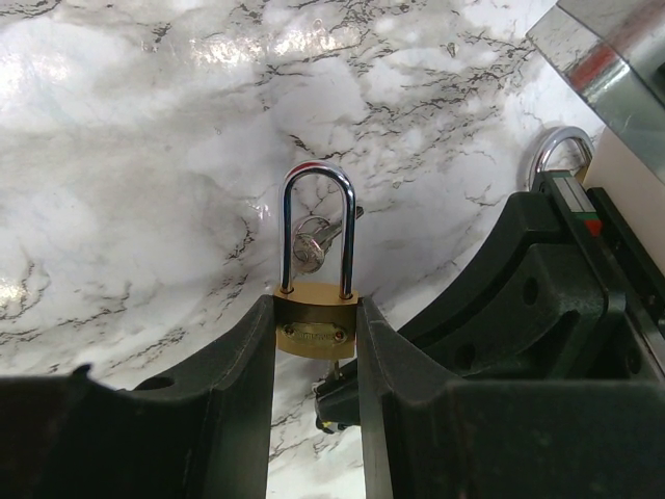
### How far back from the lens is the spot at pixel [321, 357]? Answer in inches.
3.6

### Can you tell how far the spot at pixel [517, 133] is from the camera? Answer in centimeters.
23.6

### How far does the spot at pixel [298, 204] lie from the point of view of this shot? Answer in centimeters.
18.3

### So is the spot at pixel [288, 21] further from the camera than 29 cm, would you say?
No

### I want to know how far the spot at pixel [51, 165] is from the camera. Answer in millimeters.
136

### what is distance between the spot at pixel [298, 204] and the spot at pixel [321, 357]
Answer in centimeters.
10.4

